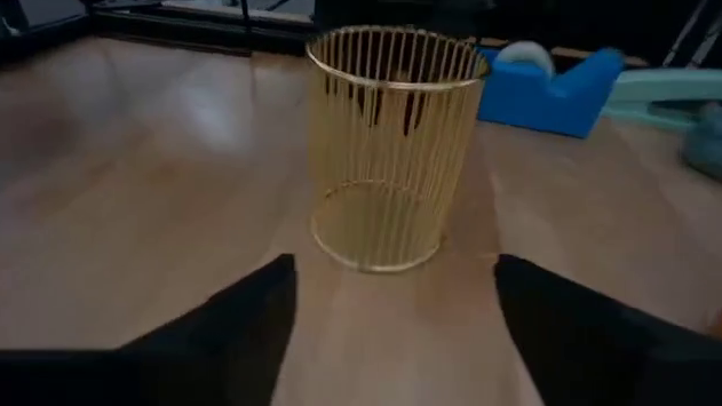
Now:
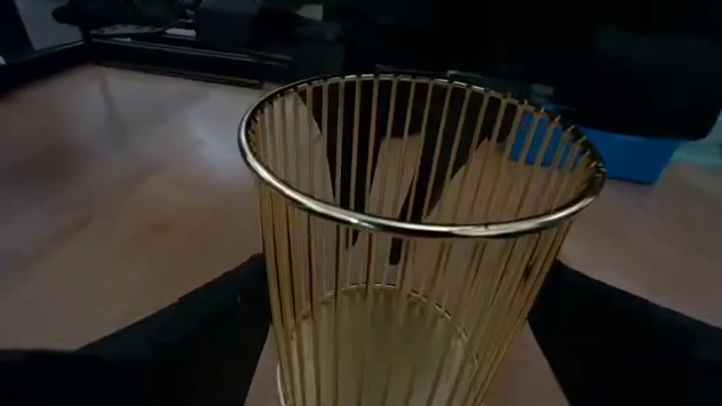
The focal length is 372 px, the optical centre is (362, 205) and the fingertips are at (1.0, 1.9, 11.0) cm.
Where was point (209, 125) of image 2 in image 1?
[204, 91]
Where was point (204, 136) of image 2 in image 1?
[199, 101]
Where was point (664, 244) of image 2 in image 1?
[579, 184]
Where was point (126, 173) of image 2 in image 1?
[132, 132]
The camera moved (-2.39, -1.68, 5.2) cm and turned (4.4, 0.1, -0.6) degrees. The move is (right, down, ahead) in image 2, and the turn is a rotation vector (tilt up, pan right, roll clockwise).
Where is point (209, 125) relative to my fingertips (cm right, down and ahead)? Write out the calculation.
Same point in image 1: (204, 91)
Lens distortion: small
With the camera's turn undone = (204, 91) rotated by (-4.4, -0.1, 0.6) degrees = (207, 120)
Disparity in y = 120 - 125 = -5 px, too small to triangulate
Depth by eye ~ 31.8 cm
Right of the camera ~ -13.1 cm
Down from the camera ~ -7.0 cm
Offset = (right, down, depth) - fingertips = (-13.1, -7.0, 31.8) - (1.0, 1.9, 11.0) = (-14.1, -8.9, 20.8) cm
Between the fingers? no
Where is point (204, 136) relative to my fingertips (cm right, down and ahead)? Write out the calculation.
Same point in image 1: (199, 101)
Lens distortion: small
With the camera's turn undone = (199, 101) rotated by (-4.4, -0.1, 0.6) degrees = (202, 129)
Disparity in y = 129 - 136 = -7 px, too small to triangulate
Depth by eye ~ 30.2 cm
Right of the camera = (x - centre x) * depth / focal length = (204 - 362) * 30.2 / 372 = -12.8 cm
Down from the camera = (y - centre y) * depth / focal length = (136 - 205) * 30.2 / 372 = -5.6 cm
Offset = (right, down, depth) - fingertips = (-12.8, -5.6, 30.2) - (1.0, 1.9, 11.0) = (-13.8, -7.5, 19.2) cm
Between the fingers? no
